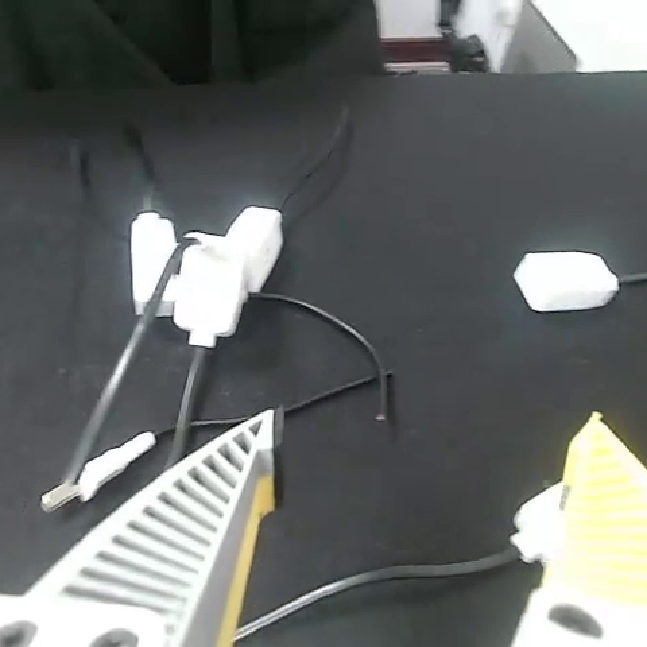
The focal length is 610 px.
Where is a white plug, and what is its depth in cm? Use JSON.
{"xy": [557, 282], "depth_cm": 33.5}
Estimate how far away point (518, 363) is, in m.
0.319
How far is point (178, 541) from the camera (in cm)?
8.6
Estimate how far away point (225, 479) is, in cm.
10.3
